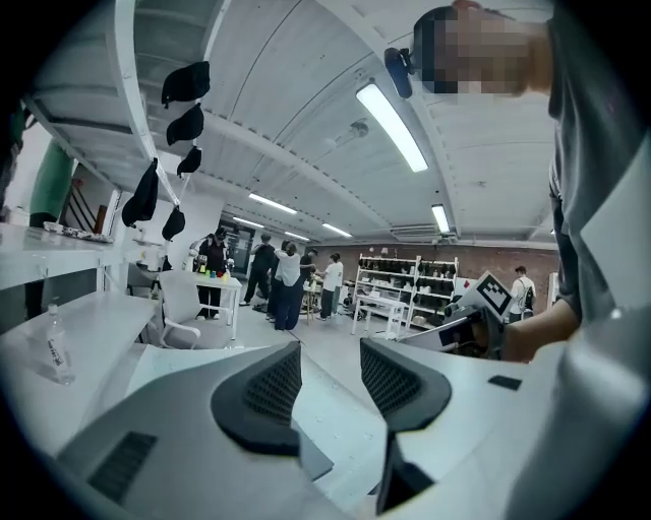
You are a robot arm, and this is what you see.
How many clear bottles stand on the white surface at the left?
There is one clear bottle on that surface.
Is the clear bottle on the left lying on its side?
No, the clear bottle is standing upright.
Determine whether point column 346, row 365 is positioned farther from the camera than point column 324, row 192. Write 1 for yes and 0 for no.
0
The person @ column 285, row 284 — depth? Roughly is fine.
Depth: 2.5 m.
How far back from the lens is point column 206, row 203? Roughly is fine.
3.9 m.
Is it more than 7 m from the camera to point column 354, row 302? Write 1 for yes and 0 for no.
0
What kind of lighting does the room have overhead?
The room is lit by long, bright white strip lights on the ceiling.
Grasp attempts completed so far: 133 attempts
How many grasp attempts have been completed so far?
133 attempts
